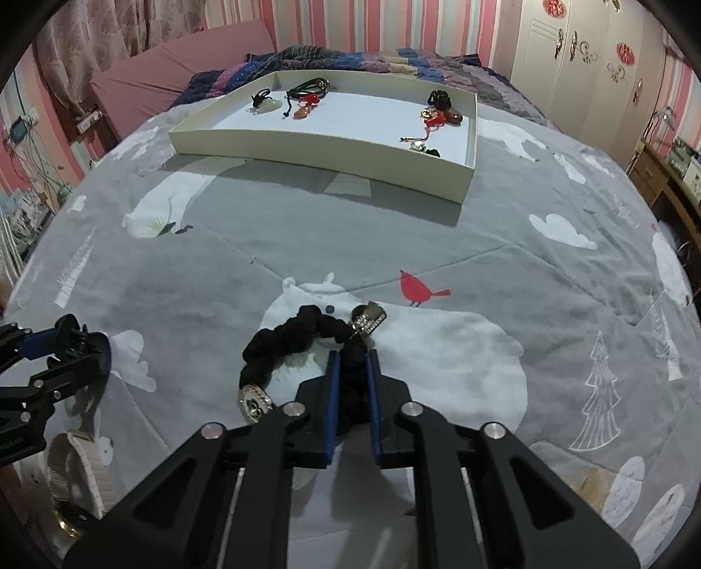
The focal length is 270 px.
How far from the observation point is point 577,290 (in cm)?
14.8

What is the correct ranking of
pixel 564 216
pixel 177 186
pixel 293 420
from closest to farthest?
pixel 293 420 < pixel 564 216 < pixel 177 186

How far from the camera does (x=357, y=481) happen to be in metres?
0.098

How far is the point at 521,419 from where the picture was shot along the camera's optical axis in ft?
0.354

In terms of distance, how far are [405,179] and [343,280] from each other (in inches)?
3.86

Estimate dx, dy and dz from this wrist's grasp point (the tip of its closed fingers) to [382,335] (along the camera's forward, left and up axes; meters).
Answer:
(0.007, -0.015, 0.012)

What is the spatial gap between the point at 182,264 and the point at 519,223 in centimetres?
25.6

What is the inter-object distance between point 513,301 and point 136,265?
0.902 feet

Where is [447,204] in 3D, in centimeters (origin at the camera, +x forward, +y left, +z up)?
(19.0, -7.3, 6.4)

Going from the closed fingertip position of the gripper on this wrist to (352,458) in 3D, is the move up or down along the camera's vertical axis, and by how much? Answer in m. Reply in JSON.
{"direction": "down", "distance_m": 0.041}

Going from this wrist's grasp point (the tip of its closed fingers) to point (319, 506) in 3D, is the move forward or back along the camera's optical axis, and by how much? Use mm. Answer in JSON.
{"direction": "back", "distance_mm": 38}

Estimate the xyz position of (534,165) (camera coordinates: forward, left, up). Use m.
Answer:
(0.231, -0.208, 0.139)

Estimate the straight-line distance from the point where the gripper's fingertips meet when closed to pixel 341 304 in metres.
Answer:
0.033

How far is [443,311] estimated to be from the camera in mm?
143

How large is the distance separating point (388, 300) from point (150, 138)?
48.3cm

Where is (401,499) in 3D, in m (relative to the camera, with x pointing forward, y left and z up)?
(0.093, -0.023, -0.096)

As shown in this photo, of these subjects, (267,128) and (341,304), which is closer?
(341,304)

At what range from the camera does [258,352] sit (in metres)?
0.121

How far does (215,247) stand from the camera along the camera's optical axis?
17.1 centimetres

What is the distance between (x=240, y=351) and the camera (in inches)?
5.17

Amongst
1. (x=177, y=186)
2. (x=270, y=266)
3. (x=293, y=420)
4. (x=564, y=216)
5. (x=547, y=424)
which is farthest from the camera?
(x=177, y=186)

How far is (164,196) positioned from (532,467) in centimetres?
31.6

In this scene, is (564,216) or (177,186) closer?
(564,216)

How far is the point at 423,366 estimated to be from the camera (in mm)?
127

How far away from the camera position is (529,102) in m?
1.039

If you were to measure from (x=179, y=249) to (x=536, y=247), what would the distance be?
0.885 feet
